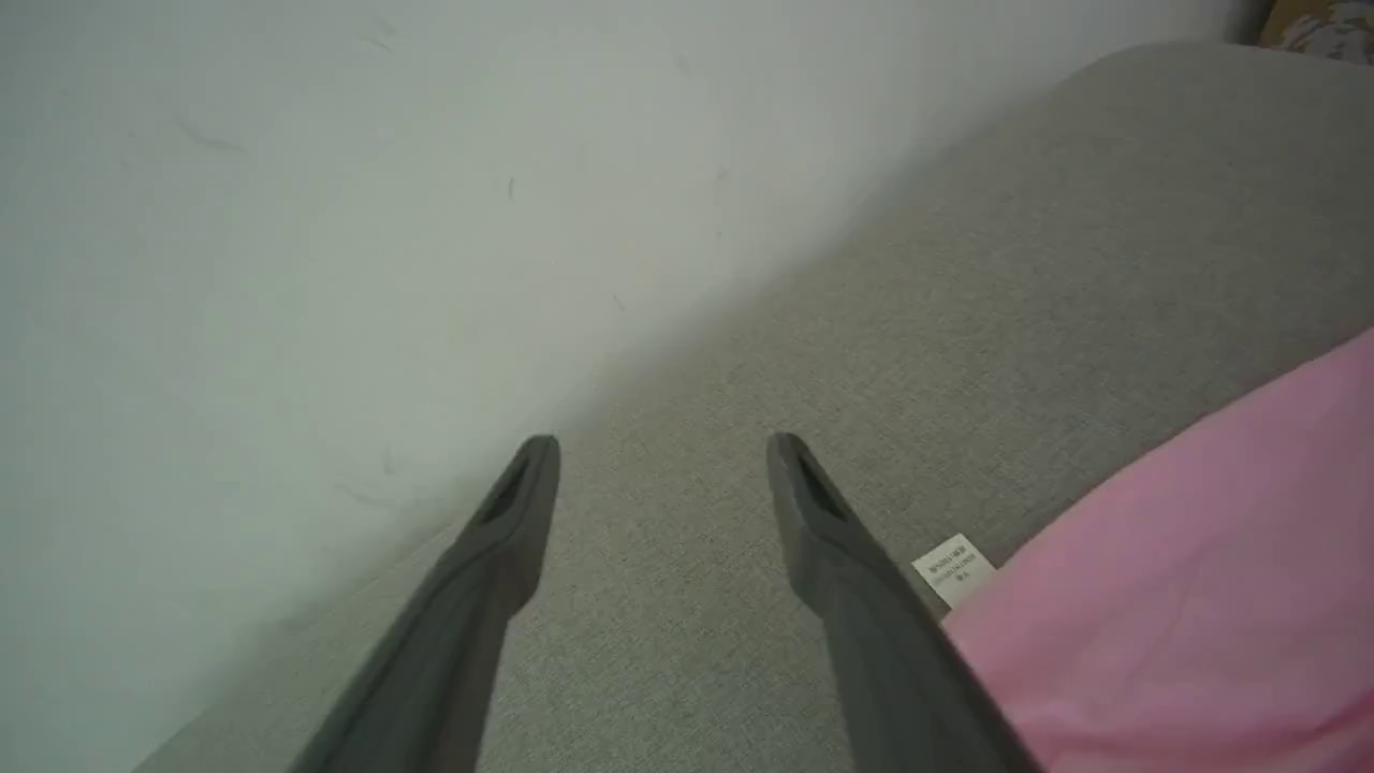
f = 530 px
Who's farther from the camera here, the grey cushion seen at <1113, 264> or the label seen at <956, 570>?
It's the grey cushion.
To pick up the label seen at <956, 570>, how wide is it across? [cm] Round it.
I'd estimate 3 centimeters.
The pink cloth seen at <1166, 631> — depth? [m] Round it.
Around 0.18 meters.
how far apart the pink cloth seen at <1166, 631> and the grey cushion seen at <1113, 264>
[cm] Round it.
About 21 centimeters.
